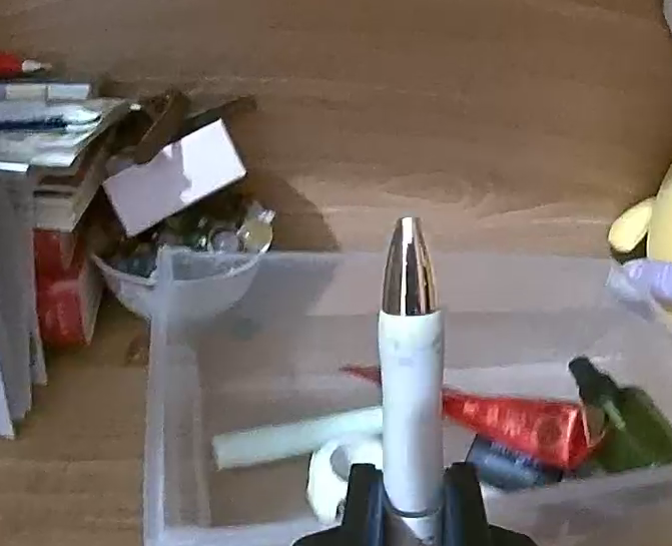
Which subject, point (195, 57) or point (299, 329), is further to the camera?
point (195, 57)

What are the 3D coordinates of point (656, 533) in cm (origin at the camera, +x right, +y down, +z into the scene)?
(14.3, 11.7, 23.3)

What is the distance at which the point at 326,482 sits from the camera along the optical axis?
0.788 feet

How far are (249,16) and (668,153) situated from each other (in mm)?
343

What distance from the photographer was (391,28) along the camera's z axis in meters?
0.37

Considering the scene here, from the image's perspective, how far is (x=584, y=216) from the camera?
0.47m

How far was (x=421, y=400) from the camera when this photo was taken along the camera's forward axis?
0.327 feet

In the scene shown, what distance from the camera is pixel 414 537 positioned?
0.342 feet

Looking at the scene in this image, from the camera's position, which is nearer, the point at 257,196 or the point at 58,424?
the point at 58,424

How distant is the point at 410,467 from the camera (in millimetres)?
102

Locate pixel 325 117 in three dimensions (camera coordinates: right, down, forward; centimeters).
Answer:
(-0.8, -10.1, 39.3)

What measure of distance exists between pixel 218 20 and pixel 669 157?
363 mm

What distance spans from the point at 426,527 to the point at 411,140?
339 mm

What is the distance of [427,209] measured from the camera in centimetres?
44.1

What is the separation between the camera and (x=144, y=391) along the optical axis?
1.038 ft

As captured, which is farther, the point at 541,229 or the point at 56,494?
the point at 541,229

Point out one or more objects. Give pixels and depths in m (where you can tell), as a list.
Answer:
- clear bin (177, 401)
- pen (411, 381): 0.098 m

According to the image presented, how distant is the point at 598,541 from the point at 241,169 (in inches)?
9.92
